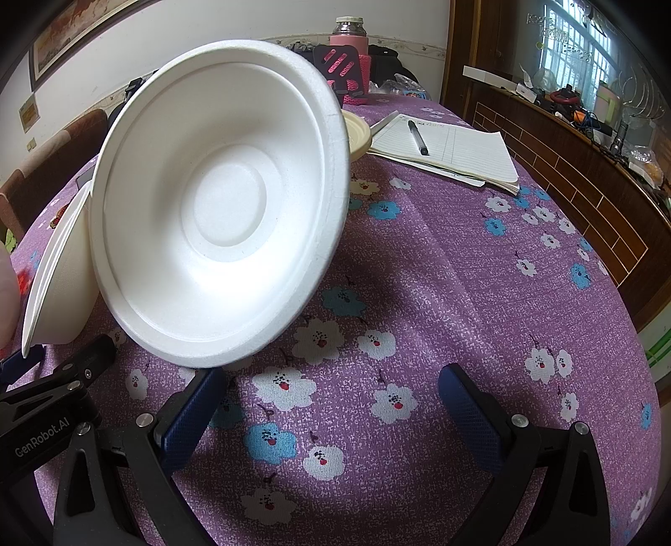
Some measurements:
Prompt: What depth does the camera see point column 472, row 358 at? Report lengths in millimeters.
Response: The camera is 116mm from point column 472, row 358.

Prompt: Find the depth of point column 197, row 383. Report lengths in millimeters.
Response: Its depth is about 88mm.

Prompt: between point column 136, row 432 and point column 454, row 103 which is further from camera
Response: Point column 454, row 103 is further.

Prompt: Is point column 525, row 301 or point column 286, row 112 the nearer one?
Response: Point column 286, row 112 is the nearer one.

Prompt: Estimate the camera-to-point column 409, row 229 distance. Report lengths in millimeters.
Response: Depth: 171mm.

